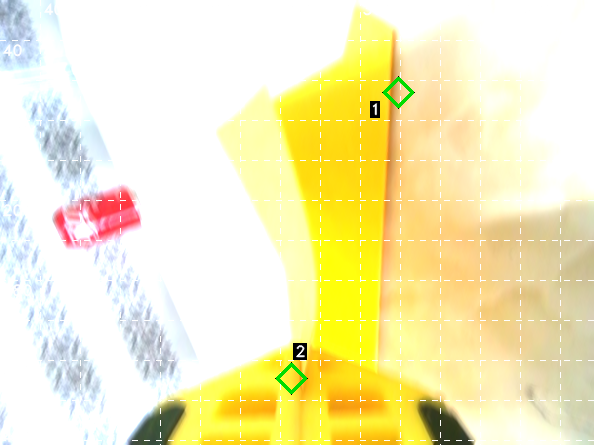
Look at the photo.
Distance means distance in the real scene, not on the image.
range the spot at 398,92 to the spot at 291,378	69 mm.
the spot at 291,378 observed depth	72 mm.
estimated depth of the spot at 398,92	87 mm.
